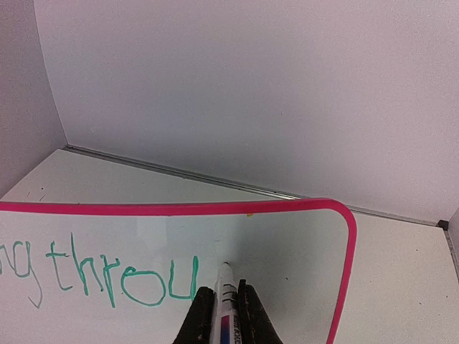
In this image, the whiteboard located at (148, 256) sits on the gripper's left.
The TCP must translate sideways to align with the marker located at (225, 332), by 0.2 cm left.
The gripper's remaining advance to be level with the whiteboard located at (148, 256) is 3.7 cm.
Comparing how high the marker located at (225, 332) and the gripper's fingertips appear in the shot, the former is lower.
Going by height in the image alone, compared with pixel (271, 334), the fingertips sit higher.
